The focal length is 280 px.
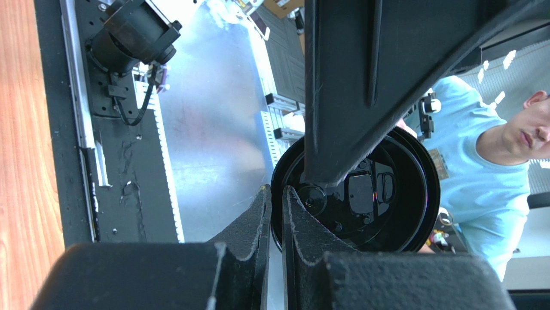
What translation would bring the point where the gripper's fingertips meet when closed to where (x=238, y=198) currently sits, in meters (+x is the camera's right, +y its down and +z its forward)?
(-0.088, 0.071, 0.462)

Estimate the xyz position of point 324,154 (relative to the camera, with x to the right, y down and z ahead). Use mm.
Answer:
(17, -1, 106)

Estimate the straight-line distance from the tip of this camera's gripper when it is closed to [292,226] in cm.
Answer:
6.0

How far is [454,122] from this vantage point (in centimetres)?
87.8

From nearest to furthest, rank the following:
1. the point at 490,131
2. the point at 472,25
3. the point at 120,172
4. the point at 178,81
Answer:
the point at 472,25 → the point at 120,172 → the point at 178,81 → the point at 490,131

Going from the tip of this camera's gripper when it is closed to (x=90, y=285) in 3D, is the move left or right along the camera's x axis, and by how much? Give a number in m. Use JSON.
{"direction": "left", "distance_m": 0.020}

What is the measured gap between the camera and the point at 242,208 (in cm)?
61.3

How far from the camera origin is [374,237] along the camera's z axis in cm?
16.2

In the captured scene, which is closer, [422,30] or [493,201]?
[422,30]

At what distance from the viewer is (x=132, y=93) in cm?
45.5

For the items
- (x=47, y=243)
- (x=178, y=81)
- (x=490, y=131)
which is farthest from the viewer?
(x=490, y=131)

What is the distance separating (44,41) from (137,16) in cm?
14.7

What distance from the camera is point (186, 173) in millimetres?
512

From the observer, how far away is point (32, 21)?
371 millimetres

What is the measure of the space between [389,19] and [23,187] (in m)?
0.405

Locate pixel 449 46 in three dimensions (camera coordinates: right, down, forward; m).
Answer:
(0.058, -0.038, 0.094)

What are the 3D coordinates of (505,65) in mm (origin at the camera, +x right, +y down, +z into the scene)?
(2497, -1019, 3045)

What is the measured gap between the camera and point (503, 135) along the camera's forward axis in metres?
0.757

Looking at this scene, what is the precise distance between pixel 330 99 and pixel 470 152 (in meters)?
0.921

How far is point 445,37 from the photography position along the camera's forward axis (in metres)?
0.094

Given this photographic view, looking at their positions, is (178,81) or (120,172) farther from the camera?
(178,81)

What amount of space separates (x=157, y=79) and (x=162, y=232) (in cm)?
27.2

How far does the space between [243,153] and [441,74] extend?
0.592 m

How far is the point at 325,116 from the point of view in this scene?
0.342ft

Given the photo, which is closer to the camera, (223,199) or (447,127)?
(223,199)

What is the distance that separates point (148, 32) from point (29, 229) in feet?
0.888

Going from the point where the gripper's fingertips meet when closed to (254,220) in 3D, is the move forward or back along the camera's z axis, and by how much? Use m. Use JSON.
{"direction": "back", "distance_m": 0.055}
